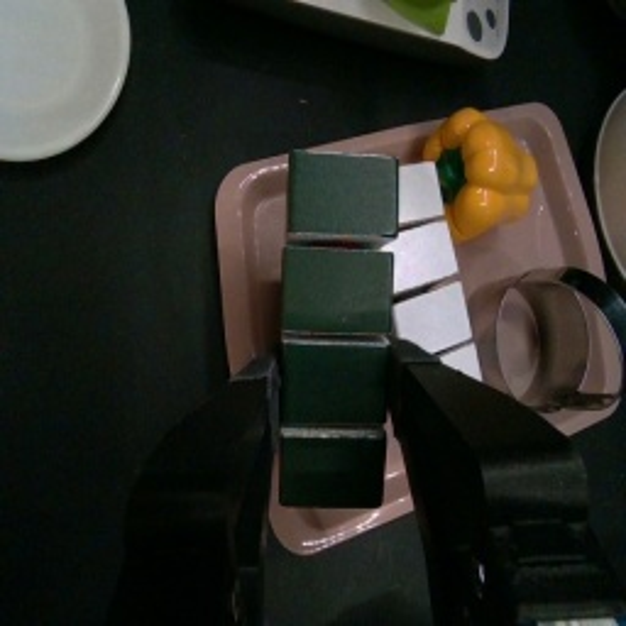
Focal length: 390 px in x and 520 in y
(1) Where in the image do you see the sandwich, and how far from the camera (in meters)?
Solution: I can't see the sandwich here.
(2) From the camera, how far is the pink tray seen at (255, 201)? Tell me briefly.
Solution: Depth: 0.185 m.
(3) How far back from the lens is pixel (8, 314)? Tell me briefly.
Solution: About 0.164 m.
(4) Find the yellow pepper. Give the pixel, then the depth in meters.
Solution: (482, 167), 0.165 m
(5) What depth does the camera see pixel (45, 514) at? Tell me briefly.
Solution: 0.158 m or so.
